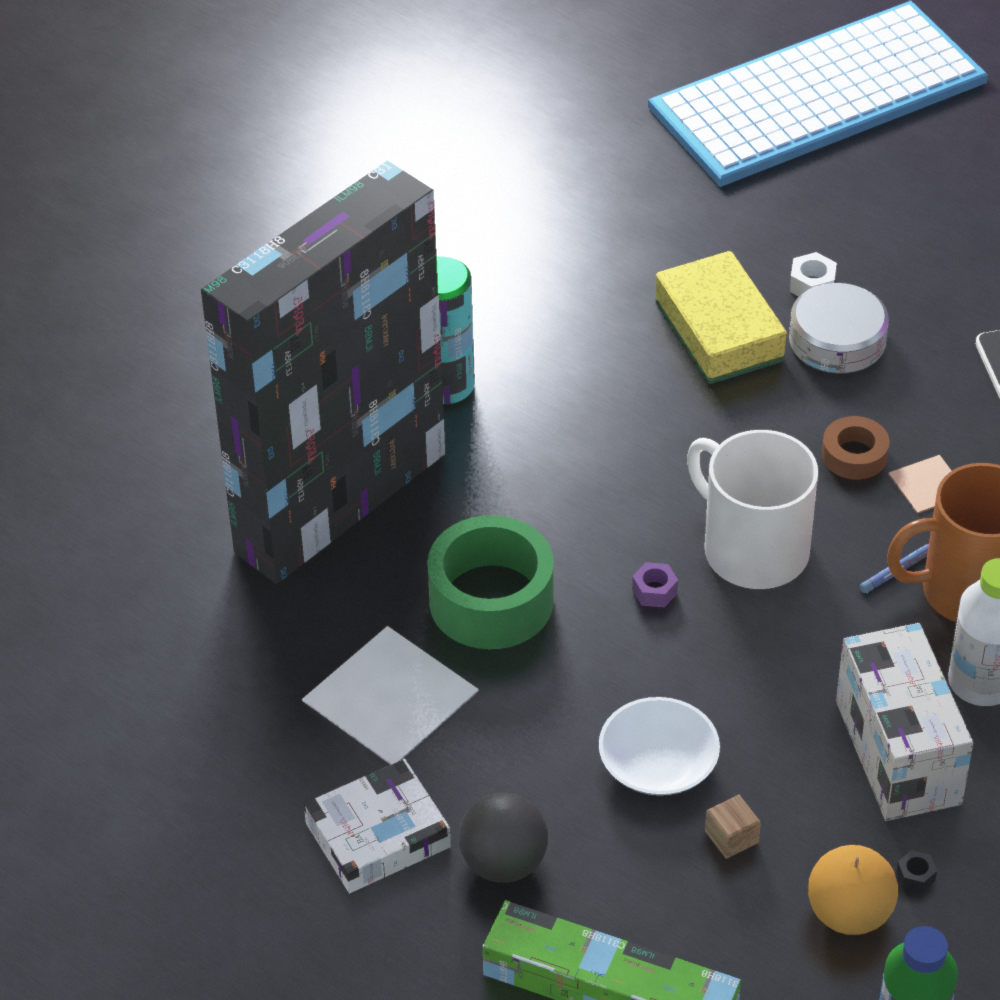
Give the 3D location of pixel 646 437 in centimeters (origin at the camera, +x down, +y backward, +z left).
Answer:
(-5.3, -245.0, -12.5)

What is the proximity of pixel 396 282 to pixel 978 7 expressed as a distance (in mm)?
868

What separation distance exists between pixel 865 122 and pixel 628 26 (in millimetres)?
272

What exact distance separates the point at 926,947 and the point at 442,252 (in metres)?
0.895

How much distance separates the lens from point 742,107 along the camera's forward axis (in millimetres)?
2710

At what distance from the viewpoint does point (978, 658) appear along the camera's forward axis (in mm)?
2212

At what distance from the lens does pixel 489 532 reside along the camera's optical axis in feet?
7.629

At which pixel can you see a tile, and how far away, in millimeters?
(390, 695), 2264 millimeters

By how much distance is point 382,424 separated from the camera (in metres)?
2.338

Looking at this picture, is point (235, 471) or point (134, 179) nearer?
point (235, 471)

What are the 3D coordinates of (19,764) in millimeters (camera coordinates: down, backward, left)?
(206, -2227, 373)

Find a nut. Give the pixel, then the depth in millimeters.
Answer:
(811, 268), 2572 millimeters

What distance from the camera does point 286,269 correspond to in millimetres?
2156

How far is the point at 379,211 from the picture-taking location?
2.198m

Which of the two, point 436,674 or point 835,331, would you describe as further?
point 835,331

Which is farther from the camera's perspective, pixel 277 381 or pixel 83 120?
pixel 83 120

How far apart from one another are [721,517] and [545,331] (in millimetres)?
323

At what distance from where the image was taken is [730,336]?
2.479m

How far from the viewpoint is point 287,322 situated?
216.0 centimetres
